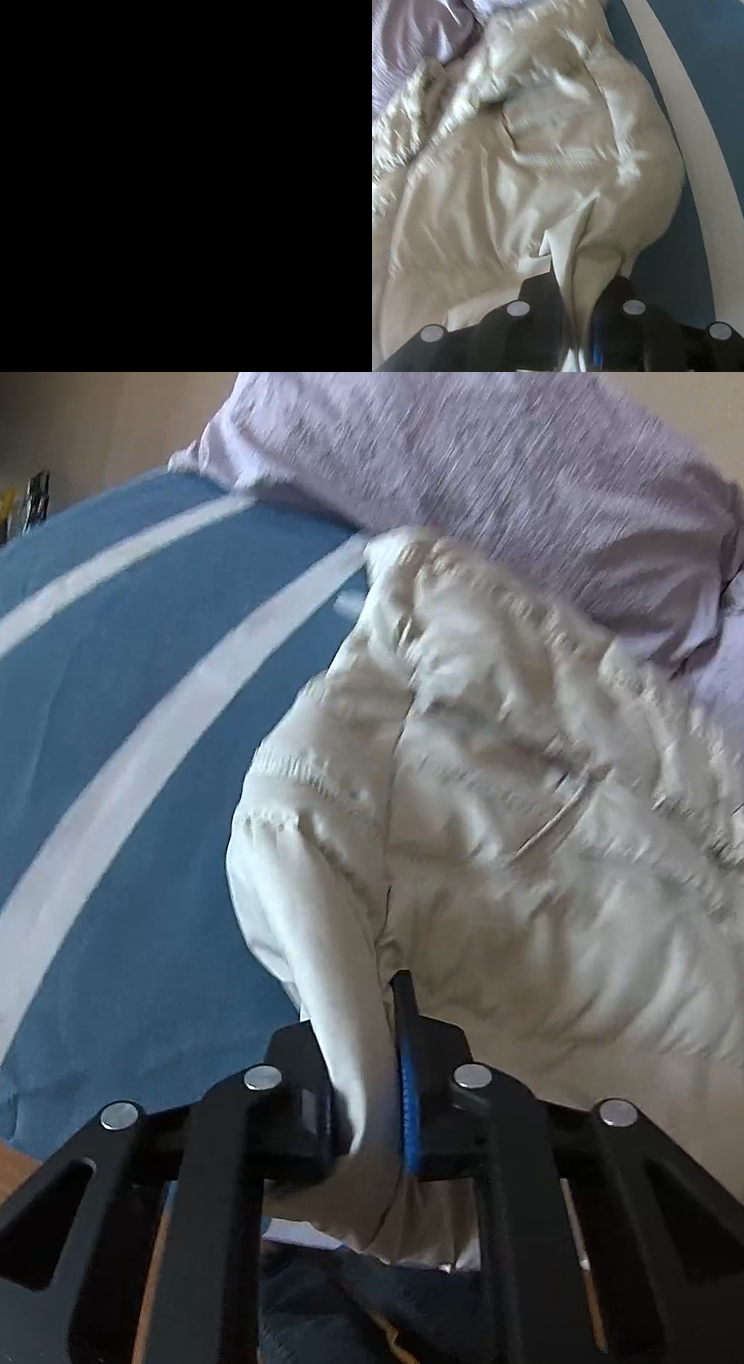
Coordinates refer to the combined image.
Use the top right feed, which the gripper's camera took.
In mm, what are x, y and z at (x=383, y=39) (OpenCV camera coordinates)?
(-368, -301, 445)

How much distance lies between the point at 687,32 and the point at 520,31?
16.9cm

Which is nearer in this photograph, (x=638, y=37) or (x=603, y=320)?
(x=603, y=320)

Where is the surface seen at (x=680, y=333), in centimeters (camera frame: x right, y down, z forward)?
(3.3, 4.1, 6.4)

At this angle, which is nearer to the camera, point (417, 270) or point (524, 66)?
point (417, 270)

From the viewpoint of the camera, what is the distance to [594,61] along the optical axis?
0.22 metres

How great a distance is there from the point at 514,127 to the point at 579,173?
3.43 inches

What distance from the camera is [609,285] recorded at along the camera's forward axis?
0.09 meters

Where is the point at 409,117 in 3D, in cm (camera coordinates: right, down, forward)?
(-20.7, -9.4, 34.4)

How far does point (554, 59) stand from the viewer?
235mm

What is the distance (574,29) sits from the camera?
235 millimetres

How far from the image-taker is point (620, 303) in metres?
0.08

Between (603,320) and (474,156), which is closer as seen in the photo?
(603,320)

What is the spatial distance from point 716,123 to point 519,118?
15.8cm

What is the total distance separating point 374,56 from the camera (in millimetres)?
464

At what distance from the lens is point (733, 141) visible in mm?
161

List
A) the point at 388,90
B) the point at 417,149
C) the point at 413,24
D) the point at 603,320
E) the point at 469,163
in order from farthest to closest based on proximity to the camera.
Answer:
the point at 388,90 → the point at 413,24 → the point at 417,149 → the point at 469,163 → the point at 603,320

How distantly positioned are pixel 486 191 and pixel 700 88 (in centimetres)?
18.4

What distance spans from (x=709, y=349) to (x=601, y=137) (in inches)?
5.64

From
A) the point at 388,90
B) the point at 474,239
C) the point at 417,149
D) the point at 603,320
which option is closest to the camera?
the point at 603,320

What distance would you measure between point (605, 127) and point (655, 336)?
14.2cm

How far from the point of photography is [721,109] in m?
0.17

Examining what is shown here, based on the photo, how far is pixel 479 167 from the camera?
8.61 inches
